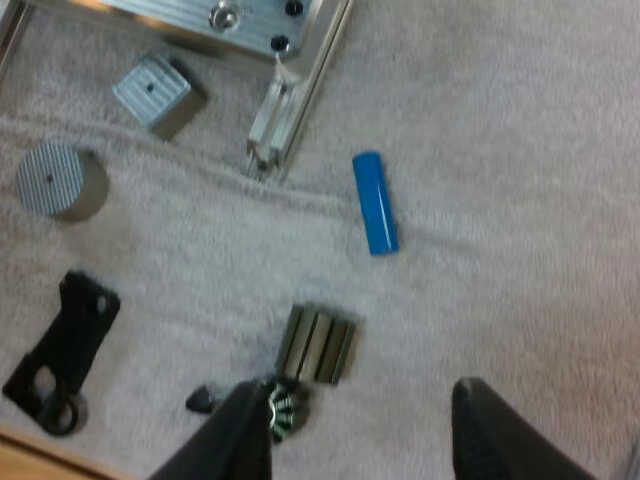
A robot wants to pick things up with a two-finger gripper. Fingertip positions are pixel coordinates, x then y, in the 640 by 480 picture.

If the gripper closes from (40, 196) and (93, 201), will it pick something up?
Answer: No

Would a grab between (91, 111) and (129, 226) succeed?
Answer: No

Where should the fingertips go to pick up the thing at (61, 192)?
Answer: [[50, 233], [88, 137]]

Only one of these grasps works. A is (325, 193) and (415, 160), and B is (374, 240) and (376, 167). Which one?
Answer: A

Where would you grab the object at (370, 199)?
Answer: [[344, 212], [407, 198]]

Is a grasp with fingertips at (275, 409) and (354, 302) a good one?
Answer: No

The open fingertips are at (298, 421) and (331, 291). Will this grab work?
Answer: No

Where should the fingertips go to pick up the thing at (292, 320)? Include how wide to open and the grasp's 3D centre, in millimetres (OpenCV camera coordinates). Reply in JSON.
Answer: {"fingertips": [[273, 330], [367, 358]], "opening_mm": 60, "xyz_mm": [-5, 57, 371]}

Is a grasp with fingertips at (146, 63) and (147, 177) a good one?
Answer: No

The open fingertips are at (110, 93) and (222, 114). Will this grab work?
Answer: Yes

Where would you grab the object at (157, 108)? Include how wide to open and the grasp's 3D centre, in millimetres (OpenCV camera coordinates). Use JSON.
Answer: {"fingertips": [[114, 79], [219, 123]], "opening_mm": 82, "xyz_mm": [-108, -100, 409]}

